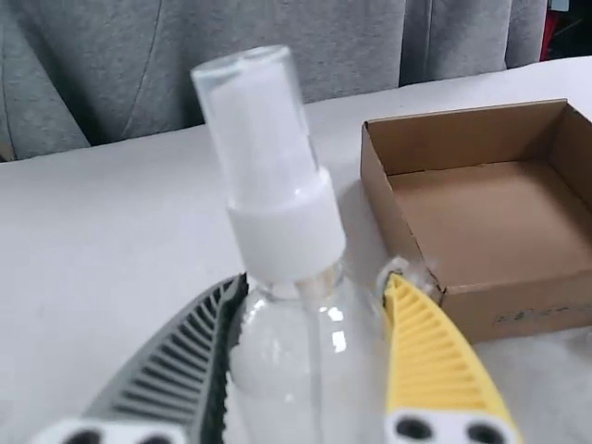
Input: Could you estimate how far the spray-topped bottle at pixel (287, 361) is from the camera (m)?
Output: 0.102 m.
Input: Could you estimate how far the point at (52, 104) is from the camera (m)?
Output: 0.378 m.
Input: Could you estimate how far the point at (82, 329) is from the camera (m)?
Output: 0.273 m.
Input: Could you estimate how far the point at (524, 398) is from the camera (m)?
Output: 0.209 m.
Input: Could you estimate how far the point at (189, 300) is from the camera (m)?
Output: 0.275 m.
